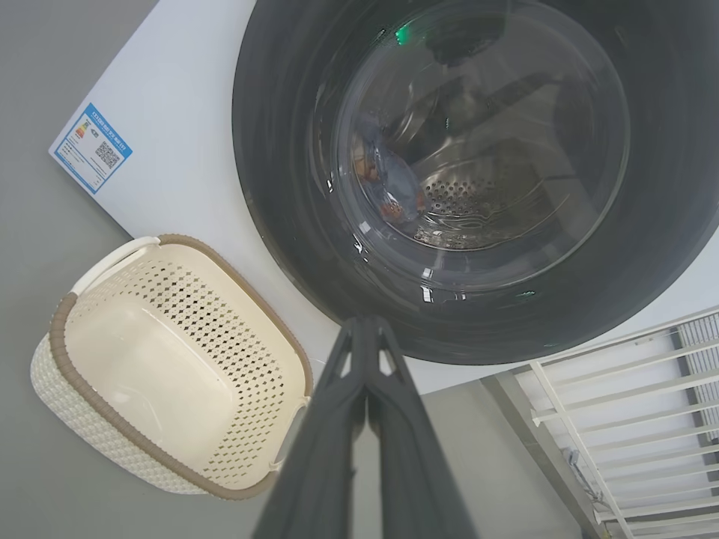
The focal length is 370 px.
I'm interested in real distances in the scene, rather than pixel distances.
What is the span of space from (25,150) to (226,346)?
0.36 m

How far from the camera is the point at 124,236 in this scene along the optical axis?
0.53 meters

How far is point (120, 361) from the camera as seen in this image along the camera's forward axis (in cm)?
47.0

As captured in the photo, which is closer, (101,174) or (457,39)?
(457,39)

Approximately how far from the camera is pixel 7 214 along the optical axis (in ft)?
1.38

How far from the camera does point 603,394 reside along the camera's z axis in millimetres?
1390

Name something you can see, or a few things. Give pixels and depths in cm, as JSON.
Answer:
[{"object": "white railing", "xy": [645, 405], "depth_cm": 136.8}]

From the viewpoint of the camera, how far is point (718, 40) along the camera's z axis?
0.788ft

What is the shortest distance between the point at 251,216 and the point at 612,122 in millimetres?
371

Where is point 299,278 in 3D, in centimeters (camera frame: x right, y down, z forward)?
(-6.8, 1.1, 43.0)

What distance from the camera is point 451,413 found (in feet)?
3.64

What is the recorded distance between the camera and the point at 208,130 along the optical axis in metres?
0.41

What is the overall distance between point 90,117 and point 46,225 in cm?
14.2

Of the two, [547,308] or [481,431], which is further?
[481,431]

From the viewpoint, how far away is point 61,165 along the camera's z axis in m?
0.48

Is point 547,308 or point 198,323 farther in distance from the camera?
point 198,323

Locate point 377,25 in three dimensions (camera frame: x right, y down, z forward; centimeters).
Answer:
(1.6, -21.6, 31.6)

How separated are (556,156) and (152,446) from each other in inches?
18.11
